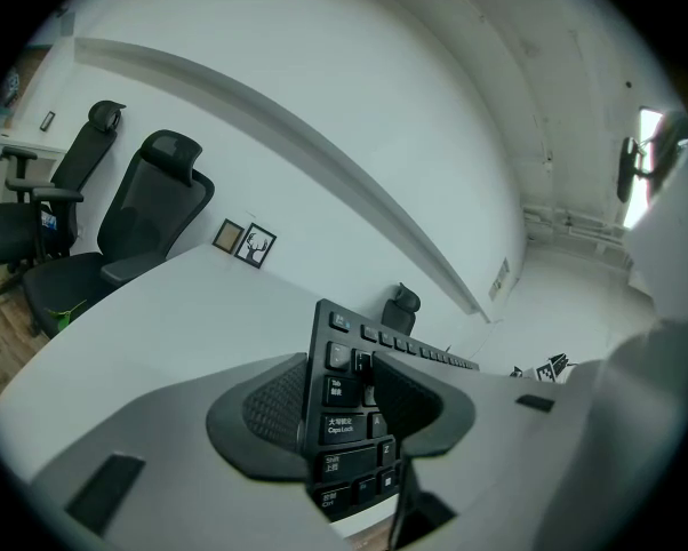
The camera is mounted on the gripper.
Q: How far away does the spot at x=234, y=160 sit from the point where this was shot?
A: About 28 cm.
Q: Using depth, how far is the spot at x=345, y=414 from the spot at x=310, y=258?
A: That's roughly 34 cm.
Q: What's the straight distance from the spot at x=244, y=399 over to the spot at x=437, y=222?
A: They're about 57 cm apart.
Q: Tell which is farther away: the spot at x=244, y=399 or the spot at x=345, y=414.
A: That would be the spot at x=345, y=414.
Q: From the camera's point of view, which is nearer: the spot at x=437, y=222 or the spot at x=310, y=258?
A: That would be the spot at x=310, y=258.
